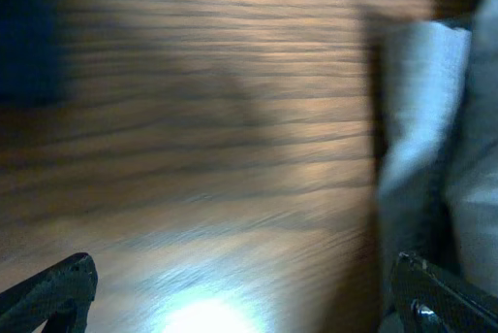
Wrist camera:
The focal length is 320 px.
offset fingertips→the cloth near (468, 162), gripper frame, all three axes
Answer in a sentence. Shift 115 mm to the right, 0 mm up and 72 mm forward.
